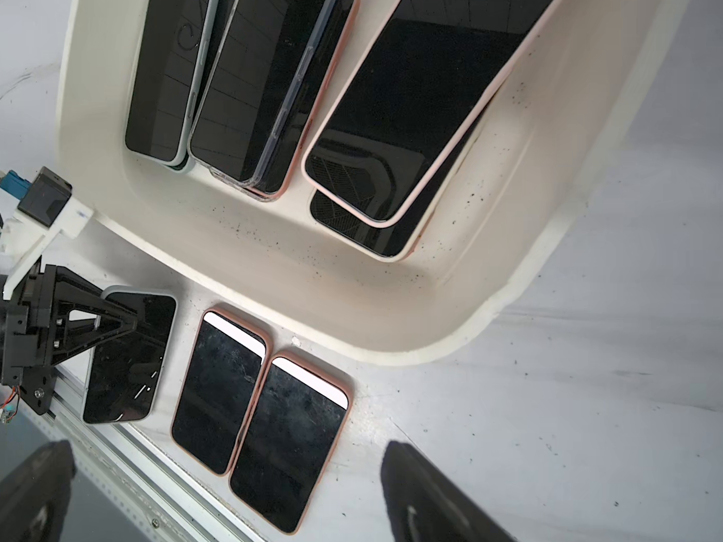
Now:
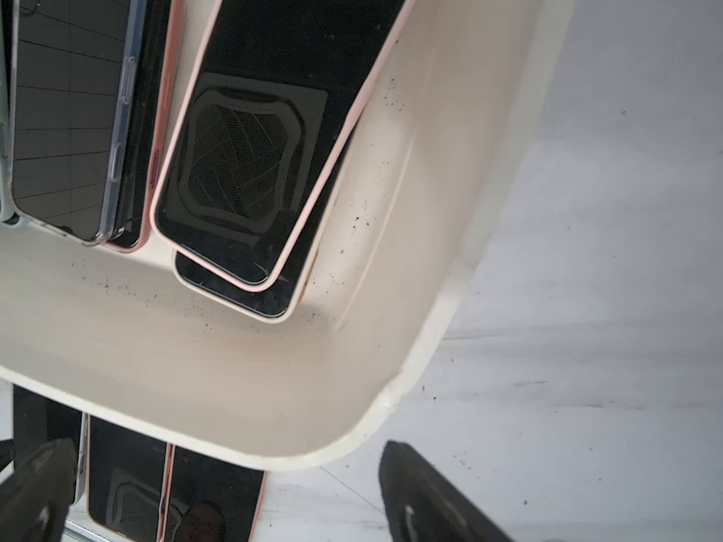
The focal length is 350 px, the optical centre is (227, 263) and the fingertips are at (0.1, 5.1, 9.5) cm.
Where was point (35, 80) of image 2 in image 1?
[225, 65]
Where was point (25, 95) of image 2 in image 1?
[218, 74]
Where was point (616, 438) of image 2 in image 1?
out of view
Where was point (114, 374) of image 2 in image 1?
[243, 280]
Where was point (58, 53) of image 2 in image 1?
[243, 49]
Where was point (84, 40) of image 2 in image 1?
[262, 44]
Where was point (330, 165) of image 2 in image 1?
[459, 135]
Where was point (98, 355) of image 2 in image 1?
[231, 268]
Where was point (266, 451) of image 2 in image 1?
[371, 346]
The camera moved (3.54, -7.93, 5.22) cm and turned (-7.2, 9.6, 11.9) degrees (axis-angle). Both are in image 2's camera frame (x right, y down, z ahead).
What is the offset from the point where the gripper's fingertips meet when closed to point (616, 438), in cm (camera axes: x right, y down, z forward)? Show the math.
Same point in image 1: out of view, so can't triangulate
Estimated depth ≈ 19.7 cm
Right of the camera ≈ 22.0 cm
Down from the camera ≈ 9.2 cm
From the fingertips = (right, down, depth) − fingertips = (22.0, 9.2, 19.7) − (0.1, 5.1, 9.5) = (21.9, 4.1, 10.2) cm
Is that point where the fingertips would close? no
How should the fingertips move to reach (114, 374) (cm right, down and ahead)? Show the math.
Same point in image 1: (243, 280)
Lens distortion: small
Corrected for the turn = (243, 280) rotated by (7.2, -9.6, -11.9) degrees = (183, 239)
Disparity in y = 239 − 374 = -135 px
Pixels from centre = 239 − 263 = -24 px
Depth = (focal length × move down − pixels from centre × move ahead) / disparity = (350 × (-7.93) − (-24) × 5.22) / (-135) = (-2775.5 − (-125.28)) / (-135) = -2650.22 / (-135) = 19.6 cm
Right of the camera ≈ -6.4 cm
Down from the camera ≈ 5.8 cm
From the fingertips = (right, down, depth) − fingertips = (-6.4, 5.8, 19.6) − (0.1, 5.1, 9.5) = (-6.5, 0.7, 10.1) cm
Is that point where the fingertips would close? no
